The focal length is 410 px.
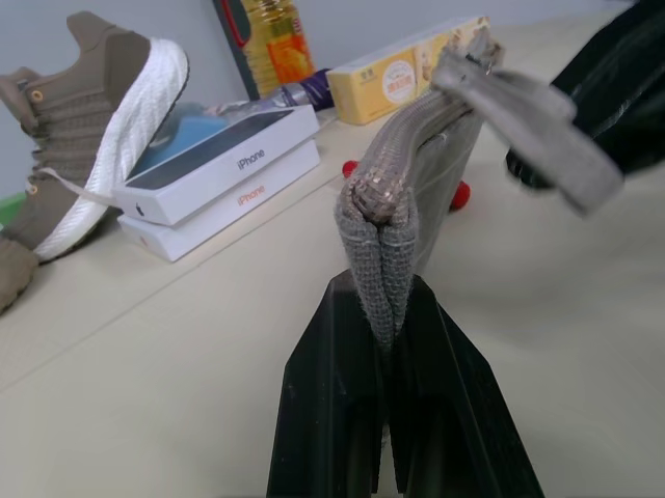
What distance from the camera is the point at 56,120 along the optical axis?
378mm

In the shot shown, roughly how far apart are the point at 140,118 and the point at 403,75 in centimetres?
28.9

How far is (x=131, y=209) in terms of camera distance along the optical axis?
0.351m

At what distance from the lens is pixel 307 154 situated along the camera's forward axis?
0.398 meters

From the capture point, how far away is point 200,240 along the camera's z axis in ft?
1.112

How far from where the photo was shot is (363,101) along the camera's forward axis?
458 mm

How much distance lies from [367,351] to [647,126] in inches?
2.81

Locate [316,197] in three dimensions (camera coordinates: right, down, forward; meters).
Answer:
(-0.013, -0.046, 0.351)

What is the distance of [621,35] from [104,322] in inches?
12.25

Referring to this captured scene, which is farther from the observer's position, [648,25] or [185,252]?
[185,252]

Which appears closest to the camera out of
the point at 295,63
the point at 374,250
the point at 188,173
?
the point at 374,250

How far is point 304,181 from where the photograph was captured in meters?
0.388

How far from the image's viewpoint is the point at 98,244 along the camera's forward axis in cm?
41.1

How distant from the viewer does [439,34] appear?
1.570 ft

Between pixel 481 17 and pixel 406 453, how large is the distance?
0.568 m

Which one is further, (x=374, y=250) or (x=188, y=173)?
(x=188, y=173)

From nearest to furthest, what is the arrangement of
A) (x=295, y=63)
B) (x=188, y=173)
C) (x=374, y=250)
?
(x=374, y=250) < (x=188, y=173) < (x=295, y=63)

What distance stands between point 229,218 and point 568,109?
0.304 m

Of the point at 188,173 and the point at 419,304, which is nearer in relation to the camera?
the point at 419,304

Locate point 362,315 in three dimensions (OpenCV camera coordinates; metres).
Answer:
(0.005, 0.011, 0.068)

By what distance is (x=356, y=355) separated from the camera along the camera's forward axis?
62 mm

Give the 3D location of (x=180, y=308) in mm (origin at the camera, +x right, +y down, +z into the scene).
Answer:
(-99, 38, 270)

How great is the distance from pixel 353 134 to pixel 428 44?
0.144m
